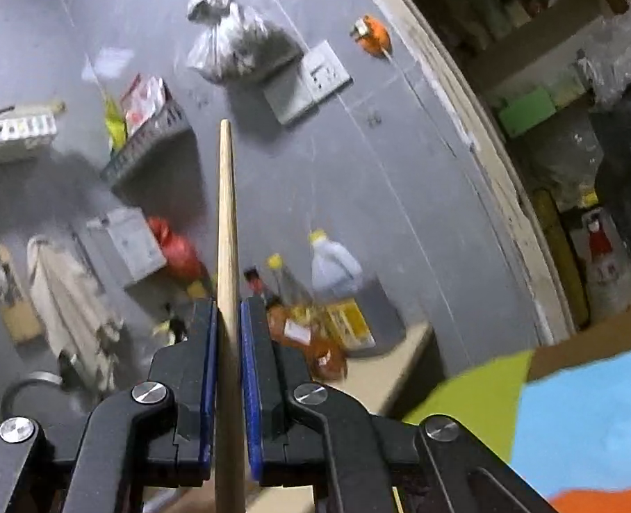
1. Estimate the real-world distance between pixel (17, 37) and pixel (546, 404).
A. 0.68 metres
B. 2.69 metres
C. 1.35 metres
C
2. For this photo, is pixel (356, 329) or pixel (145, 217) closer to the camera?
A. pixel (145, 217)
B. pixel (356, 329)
B
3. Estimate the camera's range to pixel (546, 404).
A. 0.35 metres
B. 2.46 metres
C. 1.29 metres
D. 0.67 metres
A
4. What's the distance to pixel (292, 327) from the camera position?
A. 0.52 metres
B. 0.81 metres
B
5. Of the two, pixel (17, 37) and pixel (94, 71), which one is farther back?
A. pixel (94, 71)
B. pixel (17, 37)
A
